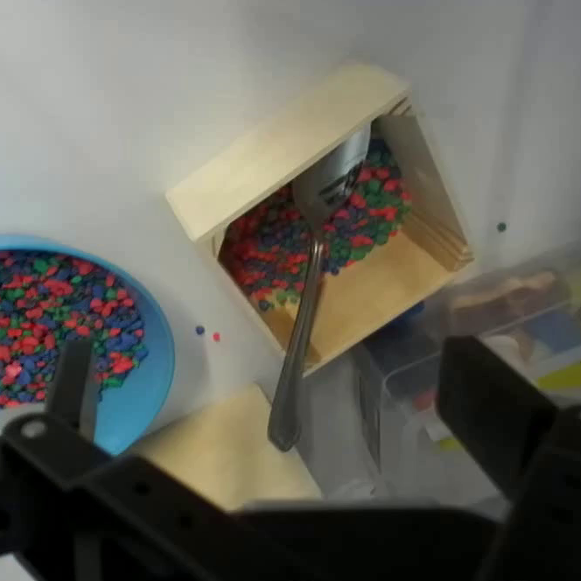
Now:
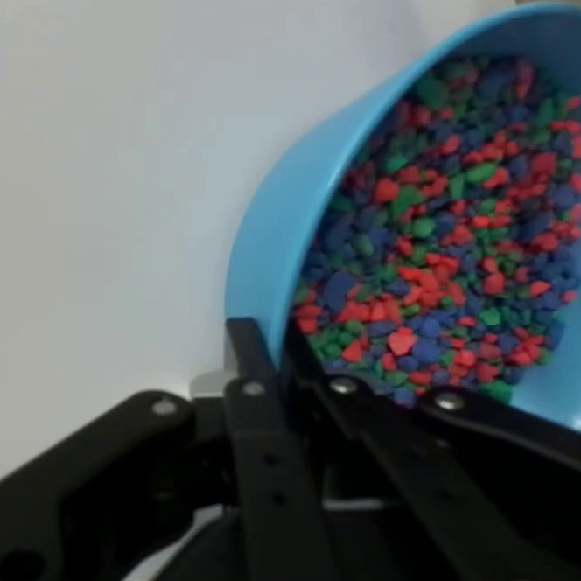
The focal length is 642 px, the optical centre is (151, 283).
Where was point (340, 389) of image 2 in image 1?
on the gripper
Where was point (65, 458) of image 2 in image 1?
on the gripper
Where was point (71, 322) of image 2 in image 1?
out of view
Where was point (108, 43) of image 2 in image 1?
out of view
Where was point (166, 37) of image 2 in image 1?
out of view
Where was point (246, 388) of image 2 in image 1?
on the gripper
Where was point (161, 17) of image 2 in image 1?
out of view
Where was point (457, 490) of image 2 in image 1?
on the gripper
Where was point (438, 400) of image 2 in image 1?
on the gripper
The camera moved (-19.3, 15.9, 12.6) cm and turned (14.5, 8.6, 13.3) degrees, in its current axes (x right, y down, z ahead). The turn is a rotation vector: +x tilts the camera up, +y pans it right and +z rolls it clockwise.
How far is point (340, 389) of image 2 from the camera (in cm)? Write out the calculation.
In image 1: it moves with the camera, so can't triangulate
Depth by eye ≈ 12.7 cm
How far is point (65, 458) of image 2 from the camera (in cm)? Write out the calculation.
In image 1: it moves with the camera, so can't triangulate
Depth by eye ≈ 10.5 cm
